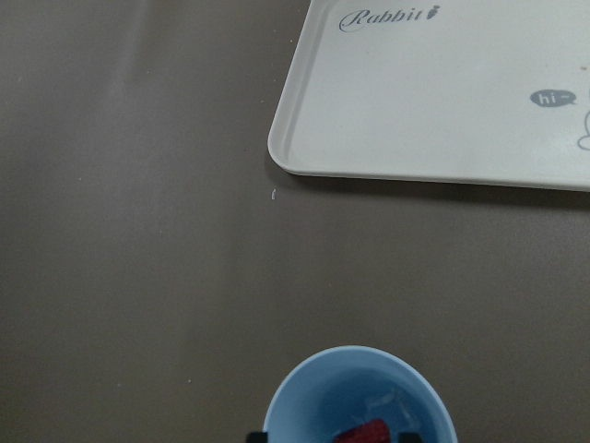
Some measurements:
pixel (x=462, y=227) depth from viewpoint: 27.9 cm
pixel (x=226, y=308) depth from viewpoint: 30.1 cm
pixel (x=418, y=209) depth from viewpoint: 29.4 cm
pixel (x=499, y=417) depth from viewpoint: 22.8 cm
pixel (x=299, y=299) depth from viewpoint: 28.9 cm
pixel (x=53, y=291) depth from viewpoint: 35.2 cm
